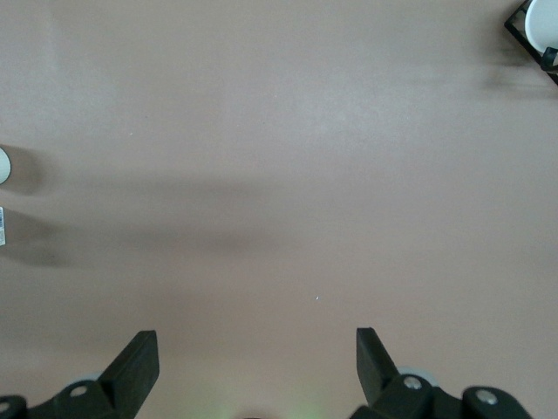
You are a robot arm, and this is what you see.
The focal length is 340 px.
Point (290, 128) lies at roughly fifty-eight centimetres from the camera.
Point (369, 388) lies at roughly thirteen centimetres from the camera.
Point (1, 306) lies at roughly sixty-six centimetres from the camera.
